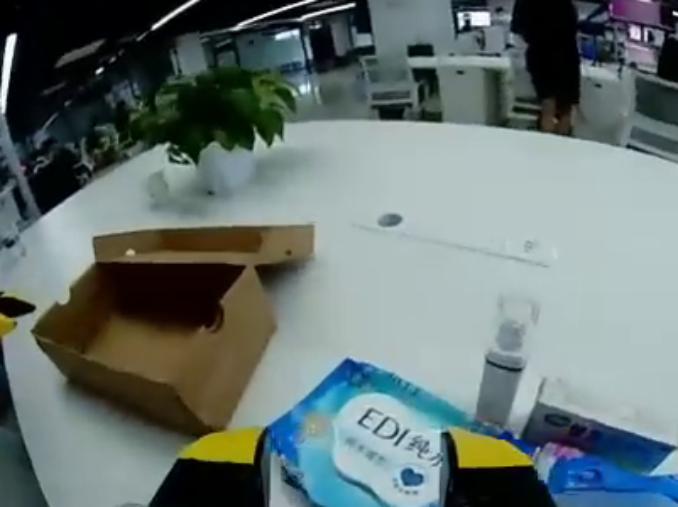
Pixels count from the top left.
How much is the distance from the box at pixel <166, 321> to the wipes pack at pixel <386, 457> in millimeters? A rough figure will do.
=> Looks like 347 millimetres.
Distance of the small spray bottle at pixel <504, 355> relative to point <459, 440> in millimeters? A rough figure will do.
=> They're about 133 millimetres apart.
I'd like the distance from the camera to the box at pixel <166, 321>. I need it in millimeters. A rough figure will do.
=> Somewhere near 434 millimetres.
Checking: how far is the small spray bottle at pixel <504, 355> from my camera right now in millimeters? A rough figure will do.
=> Its depth is about 203 millimetres.
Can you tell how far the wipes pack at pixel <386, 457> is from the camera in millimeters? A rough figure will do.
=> Looks like 212 millimetres.
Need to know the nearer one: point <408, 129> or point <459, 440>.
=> Should be point <459, 440>.
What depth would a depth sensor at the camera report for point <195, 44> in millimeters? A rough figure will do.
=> I'd say 5108 millimetres.
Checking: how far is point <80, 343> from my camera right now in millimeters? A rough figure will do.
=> I'd estimate 400 millimetres.
